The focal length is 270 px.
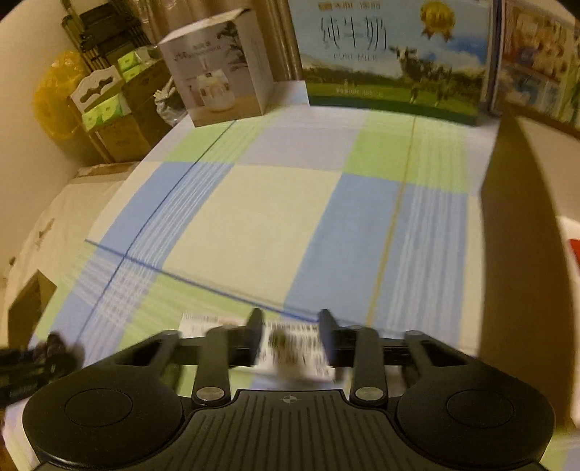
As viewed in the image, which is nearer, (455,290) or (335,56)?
(455,290)

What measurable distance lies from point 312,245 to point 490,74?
411 millimetres

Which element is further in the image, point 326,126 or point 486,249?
point 326,126

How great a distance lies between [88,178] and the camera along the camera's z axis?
1.070 meters

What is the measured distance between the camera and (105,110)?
2.473 ft

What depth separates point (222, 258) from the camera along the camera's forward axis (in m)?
0.263

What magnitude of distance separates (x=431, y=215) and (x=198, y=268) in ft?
0.785

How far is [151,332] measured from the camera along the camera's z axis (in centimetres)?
22.9

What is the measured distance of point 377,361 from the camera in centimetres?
7.2

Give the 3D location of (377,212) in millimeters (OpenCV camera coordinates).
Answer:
(87, -39, 256)

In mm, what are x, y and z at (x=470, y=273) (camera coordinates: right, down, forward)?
(158, 19, 200)

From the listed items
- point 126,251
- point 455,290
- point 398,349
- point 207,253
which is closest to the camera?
point 398,349

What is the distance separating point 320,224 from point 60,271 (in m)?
1.001

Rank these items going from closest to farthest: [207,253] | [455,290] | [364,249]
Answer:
[455,290], [364,249], [207,253]

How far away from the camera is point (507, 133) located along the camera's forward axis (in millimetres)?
154

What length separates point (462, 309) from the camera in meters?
0.185

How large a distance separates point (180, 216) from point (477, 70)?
1.446 ft

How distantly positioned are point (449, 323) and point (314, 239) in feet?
0.467

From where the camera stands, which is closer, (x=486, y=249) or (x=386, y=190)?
(x=486, y=249)

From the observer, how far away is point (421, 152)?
29.5cm

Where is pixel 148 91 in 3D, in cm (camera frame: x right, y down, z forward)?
(-56.7, -64.2, 84.1)

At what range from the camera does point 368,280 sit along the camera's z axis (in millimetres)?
219

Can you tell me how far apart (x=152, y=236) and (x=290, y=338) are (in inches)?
8.75
